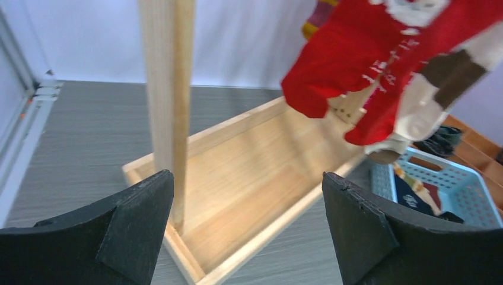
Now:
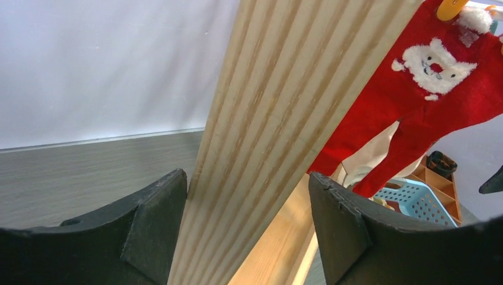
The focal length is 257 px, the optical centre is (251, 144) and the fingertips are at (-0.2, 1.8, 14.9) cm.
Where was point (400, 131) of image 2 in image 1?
[386, 70]
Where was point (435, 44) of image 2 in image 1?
out of view
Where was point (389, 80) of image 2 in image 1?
[367, 14]
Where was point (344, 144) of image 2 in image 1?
[329, 82]
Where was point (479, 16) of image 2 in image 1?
out of view
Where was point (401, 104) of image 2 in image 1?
[382, 38]
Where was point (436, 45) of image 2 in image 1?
out of view
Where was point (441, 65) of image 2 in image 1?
out of view
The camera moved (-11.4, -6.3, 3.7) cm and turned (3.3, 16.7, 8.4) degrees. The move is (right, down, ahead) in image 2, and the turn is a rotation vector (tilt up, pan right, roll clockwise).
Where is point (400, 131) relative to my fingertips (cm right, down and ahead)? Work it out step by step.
Same point in image 1: (386, 70)
Lens distortion: small
With the camera's turn undone = (386, 70) rotated by (-3.3, -16.7, -8.4) degrees = (290, 80)
Parallax in x = 290 - 400 = -110 px
Pixels from centre = 290 - 251 = 39 px
Depth = (focal length * move right - pixels from centre * move ahead) / parallax = (257 * (-11.4) - 39 * 3.7) / (-110) = (-2929.8 - 144.3) / (-110) = -3074.1 / (-110) = 27.9 cm
Right of the camera: about 16.4 cm
Down from the camera: about -1.4 cm
From the fingertips = (right, down, depth) - fingertips = (16.4, -1.4, 27.9) - (-0.2, 1.8, 14.9) = (16.6, -3.2, 13.0) cm
Between the fingers? no
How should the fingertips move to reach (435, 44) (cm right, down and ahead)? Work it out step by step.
Same point in image 1: out of view, so can't triangulate
Depth: about 22.0 cm
Right of the camera: about 16.0 cm
Down from the camera: about -8.7 cm
From the fingertips = (right, down, depth) - fingertips = (16.0, -8.7, 22.0) - (-0.2, 1.8, 14.9) = (16.2, -10.5, 7.1) cm
Between the fingers? no
